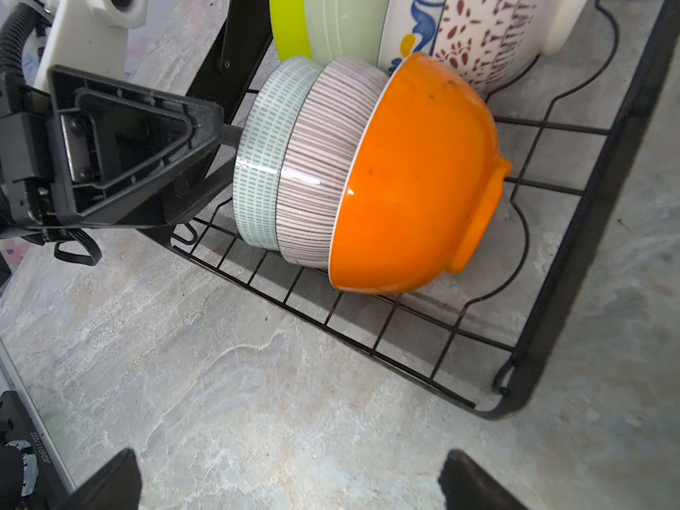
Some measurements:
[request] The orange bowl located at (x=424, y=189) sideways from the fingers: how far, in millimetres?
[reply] 55 mm right
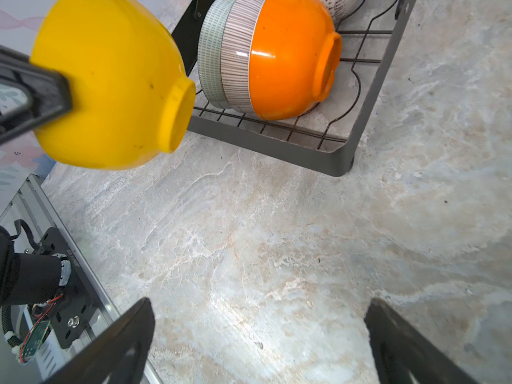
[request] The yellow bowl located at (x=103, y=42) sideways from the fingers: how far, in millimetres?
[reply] 84 mm left
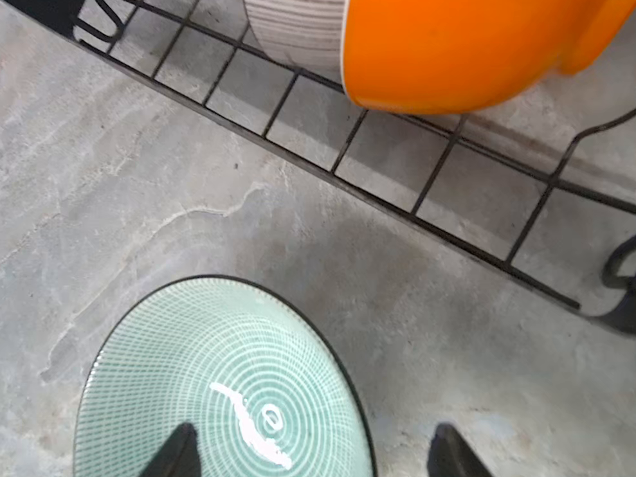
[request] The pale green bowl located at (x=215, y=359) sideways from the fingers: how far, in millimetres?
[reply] 46 mm left
